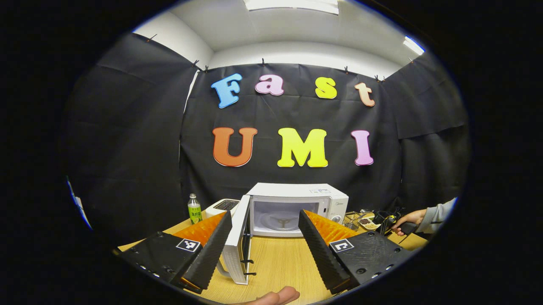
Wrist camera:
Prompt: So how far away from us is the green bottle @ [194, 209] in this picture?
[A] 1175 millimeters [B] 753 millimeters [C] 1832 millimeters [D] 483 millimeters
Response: D

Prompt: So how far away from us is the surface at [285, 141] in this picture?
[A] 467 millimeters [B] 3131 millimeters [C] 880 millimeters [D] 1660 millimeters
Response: C

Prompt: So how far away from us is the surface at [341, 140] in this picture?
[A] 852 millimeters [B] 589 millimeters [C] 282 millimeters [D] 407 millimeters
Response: A

